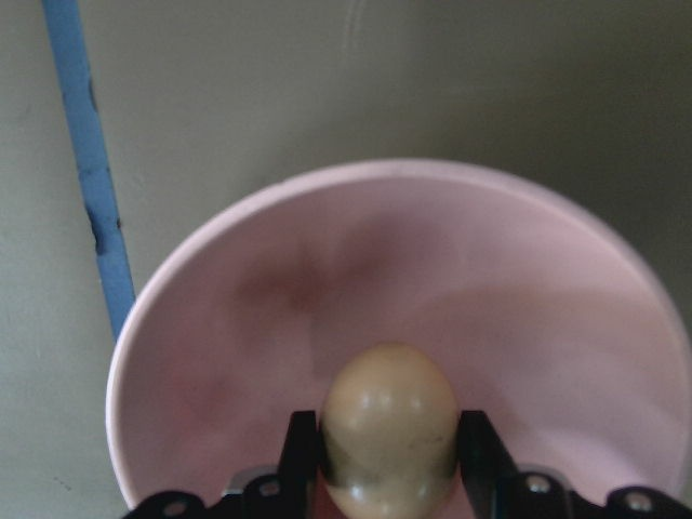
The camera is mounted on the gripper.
From the viewpoint of this shot, is the point at <356, 314> under 3.4 in away? no
How far is the point at <176, 148> away from the point at <263, 21>? No need to be exact. about 2 in
Depth to the point at <511, 241>, please. No need to be exact. about 5 in
distance the point at <356, 314> and the point at <220, 122>
No need to be exact. about 3 in
Where along the depth axis is the point at <176, 148>, counting from the camera? No need to be exact. about 6 in
What's the depth of the point at <220, 122> in this frame? No need to be exact. about 6 in
How far off is the point at <263, 21> from whoever took this picture? No need to be exact. about 5 in
